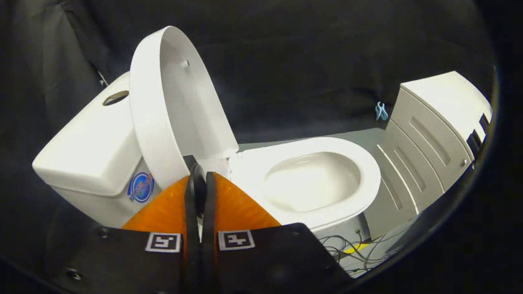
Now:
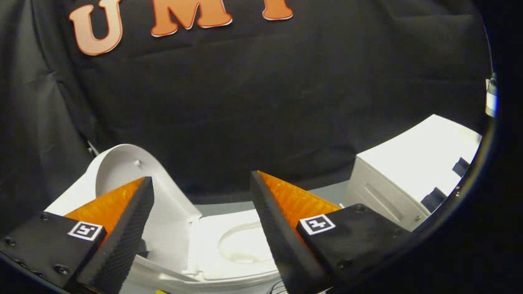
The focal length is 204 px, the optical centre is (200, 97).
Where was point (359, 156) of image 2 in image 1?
[404, 88]
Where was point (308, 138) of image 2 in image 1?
[334, 75]
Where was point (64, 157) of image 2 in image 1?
[72, 93]
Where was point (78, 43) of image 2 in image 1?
out of view
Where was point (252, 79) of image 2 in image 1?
[283, 5]
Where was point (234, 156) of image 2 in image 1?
[259, 88]
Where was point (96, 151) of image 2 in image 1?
[107, 82]
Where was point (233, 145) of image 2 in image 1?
[260, 75]
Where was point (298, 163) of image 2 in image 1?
[321, 101]
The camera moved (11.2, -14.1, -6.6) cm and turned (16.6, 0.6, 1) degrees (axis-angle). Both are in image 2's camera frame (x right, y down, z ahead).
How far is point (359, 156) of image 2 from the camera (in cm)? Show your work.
Match in image 1: (404, 88)
Lens distortion: too large to triangulate
Depth: about 45.3 cm
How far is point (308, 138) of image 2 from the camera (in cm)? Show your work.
Match in image 1: (334, 75)
Lens distortion: too large to triangulate
Depth: about 100.7 cm
